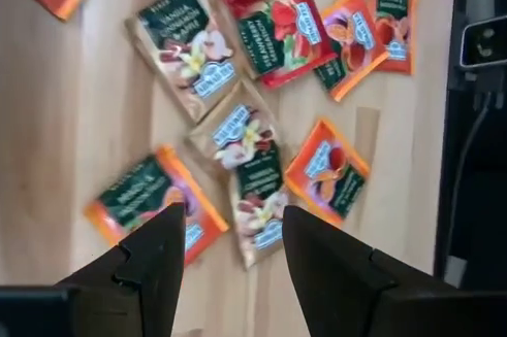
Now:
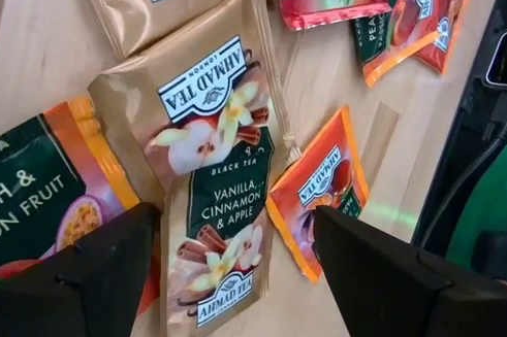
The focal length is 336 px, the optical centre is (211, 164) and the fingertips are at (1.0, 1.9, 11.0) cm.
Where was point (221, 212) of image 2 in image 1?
[255, 186]
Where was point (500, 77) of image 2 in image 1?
[472, 60]
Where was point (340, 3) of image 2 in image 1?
[299, 65]
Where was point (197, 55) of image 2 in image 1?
[224, 116]
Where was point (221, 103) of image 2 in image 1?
[241, 134]
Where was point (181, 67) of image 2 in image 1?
[218, 123]
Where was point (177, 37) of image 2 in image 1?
[214, 112]
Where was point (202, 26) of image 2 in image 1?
[224, 104]
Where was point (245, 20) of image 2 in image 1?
[244, 93]
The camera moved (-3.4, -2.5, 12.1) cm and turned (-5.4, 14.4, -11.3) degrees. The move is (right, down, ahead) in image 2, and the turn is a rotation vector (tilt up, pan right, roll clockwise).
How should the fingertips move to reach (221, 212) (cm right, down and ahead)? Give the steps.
In image 1: (255, 186)
Lens distortion: small
Without the rotation = (255, 186) rotated by (5.4, -14.4, 11.3) degrees = (169, 154)
Disparity in y = 154 - 212 = -58 px
Pixels from centre = 154 - 164 = -10 px
Depth = (focal length · move down - pixels from centre · move ahead) / disparity = (336 · (-2.5) - (-10) · 12.1) / (-58) = (-840 - (-121)) / (-58) = -719 / (-58) = 12.4 cm
Right of the camera = (x - centre x) · depth / focal length = (221 - 211) · 12.4 / 336 = 0.4 cm
Down from the camera = (y - centre y) · depth / focal length = (212 - 164) · 12.4 / 336 = 1.8 cm
Offset = (right, down, depth) - fingertips = (0.4, 1.8, 12.4) - (1.0, 1.9, 11.0) = (-0.6, -0.1, 1.4) cm
Between the fingers? maybe
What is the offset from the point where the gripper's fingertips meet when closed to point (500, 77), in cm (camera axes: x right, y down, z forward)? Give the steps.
In image 1: (472, 60)
Lens distortion: small
Without the rotation = (472, 60) rotated by (5.4, -14.4, 11.3) degrees = (377, 82)
Disparity in x = 377 - 500 = -123 px
Pixels from centre = 377 - 211 = 166 px
Depth = (focal length · move right - pixels from centre · move ahead) / disparity = (336 · (-3.4) - 166 · 12.1) / (-123) = (-1142.4 - 2008.6) / (-123) = -3151 / (-123) = 25.6 cm
Right of the camera ≈ 22.4 cm
Down from the camera ≈ -6.7 cm
Offset = (right, down, depth) - fingertips = (22.4, -6.7, 25.6) - (1.0, 1.9, 11.0) = (21.4, -8.6, 14.6) cm
Between the fingers? no
